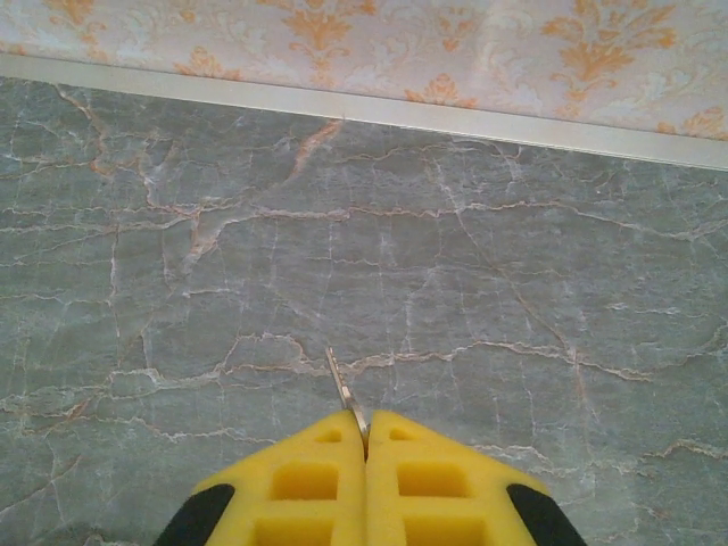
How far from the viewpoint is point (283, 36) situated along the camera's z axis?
0.24 m

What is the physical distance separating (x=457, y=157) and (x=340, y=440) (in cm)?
17.4

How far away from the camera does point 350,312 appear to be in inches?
7.39

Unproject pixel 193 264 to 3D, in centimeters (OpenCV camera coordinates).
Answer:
(-7.8, -0.2, 19.8)

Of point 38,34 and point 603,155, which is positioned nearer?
point 603,155

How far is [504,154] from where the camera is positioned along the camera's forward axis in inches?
8.78

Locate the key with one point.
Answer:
[342,389]

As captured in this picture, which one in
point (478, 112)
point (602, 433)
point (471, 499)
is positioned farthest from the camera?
point (478, 112)

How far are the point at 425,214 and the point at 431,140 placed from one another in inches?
1.77

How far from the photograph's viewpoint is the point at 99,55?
0.889ft

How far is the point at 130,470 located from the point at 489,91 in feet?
0.81

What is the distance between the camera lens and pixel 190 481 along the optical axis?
6.31 inches

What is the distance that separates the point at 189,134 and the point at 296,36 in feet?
0.26

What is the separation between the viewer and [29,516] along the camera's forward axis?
0.513 feet

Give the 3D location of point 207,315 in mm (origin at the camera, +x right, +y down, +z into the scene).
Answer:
(-68, 20, 188)

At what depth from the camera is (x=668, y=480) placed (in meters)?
0.16

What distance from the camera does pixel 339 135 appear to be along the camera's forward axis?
229 millimetres

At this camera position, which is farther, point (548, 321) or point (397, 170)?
point (397, 170)
